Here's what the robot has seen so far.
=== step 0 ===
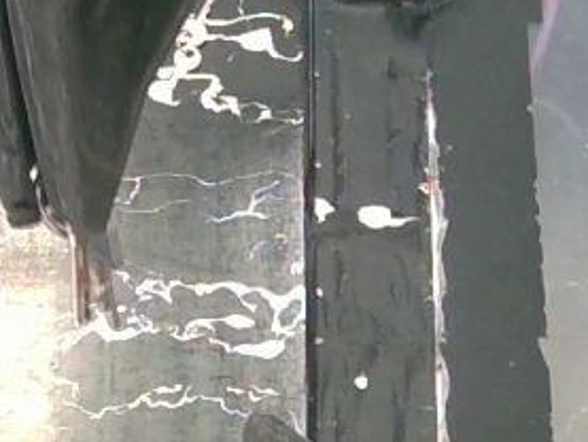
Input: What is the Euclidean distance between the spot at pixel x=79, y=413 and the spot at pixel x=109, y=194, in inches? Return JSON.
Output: {"value_in": 12.9}
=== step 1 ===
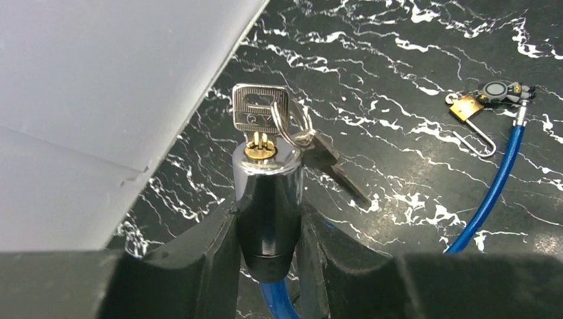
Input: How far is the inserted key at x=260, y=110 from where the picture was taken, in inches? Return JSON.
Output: {"value_in": 4.0}
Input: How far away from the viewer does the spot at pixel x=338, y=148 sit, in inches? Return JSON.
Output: {"value_in": 18.1}
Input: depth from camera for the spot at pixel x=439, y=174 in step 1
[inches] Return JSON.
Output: {"value_in": 15.6}
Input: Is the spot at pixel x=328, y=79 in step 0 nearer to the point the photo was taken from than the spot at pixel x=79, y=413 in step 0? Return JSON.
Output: {"value": false}
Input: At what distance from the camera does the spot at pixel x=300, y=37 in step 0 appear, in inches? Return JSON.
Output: {"value_in": 21.7}
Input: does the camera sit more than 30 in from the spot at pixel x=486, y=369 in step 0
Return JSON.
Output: {"value": false}
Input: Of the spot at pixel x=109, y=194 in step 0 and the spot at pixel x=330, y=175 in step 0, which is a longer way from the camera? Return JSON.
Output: {"value": "spot at pixel x=330, y=175 in step 0"}
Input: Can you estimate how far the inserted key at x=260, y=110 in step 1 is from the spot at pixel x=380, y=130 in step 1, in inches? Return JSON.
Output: {"value_in": 14.8}
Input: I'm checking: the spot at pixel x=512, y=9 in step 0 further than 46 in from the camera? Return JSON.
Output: {"value": false}
